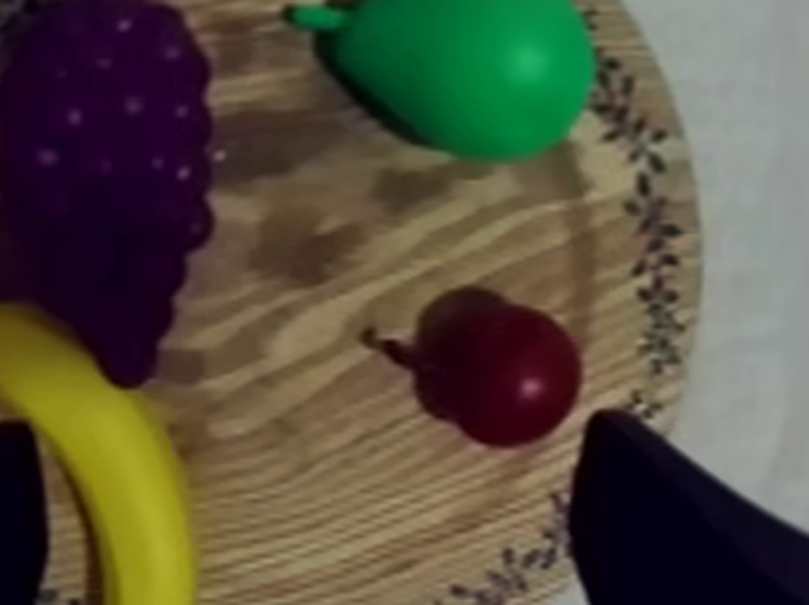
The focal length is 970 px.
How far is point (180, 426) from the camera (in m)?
0.34
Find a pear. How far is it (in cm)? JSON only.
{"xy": [461, 46], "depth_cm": 29.4}
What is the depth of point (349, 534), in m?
0.36
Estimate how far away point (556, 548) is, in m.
0.37
